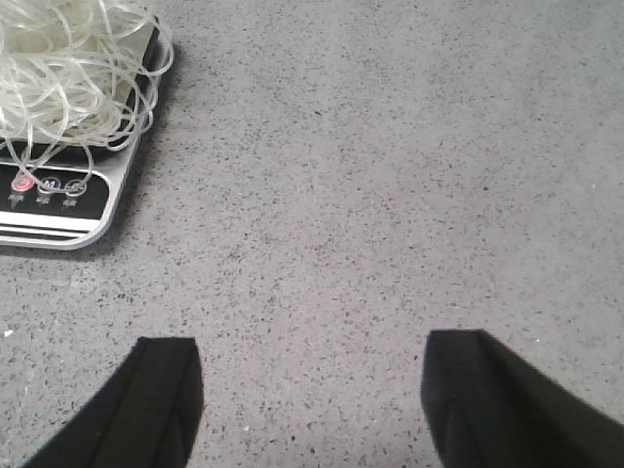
depth of the point at (272,198)
The camera is separated from the point at (272,198) by 0.327 m.

Which has the lower depth value, the point at (316,114) or the point at (383,312)?
When the point at (316,114) and the point at (383,312) are compared by distance to the camera, the closer is the point at (383,312).

The point at (383,312) and the point at (438,101): distance?
distance from the point at (383,312) to the point at (438,101) is roughly 0.186 m

is the point at (438,101) more distant from the lens than the point at (275,323)
Yes.

Is the separation between the point at (448,253) and the camera under 0.2 m?
No.

How far does the point at (80,306) lie from the point of view of this shot?
Relative to the camera, the point at (80,306) sits at a depth of 0.274 m.

